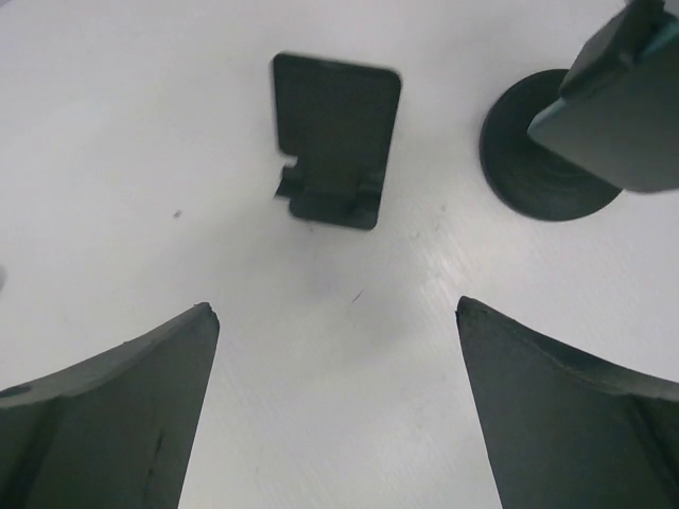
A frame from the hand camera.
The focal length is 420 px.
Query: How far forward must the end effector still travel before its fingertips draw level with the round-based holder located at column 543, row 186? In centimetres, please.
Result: 15.2
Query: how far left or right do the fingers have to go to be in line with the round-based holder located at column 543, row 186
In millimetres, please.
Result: right by 150
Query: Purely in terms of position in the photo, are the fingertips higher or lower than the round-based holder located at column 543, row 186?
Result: lower
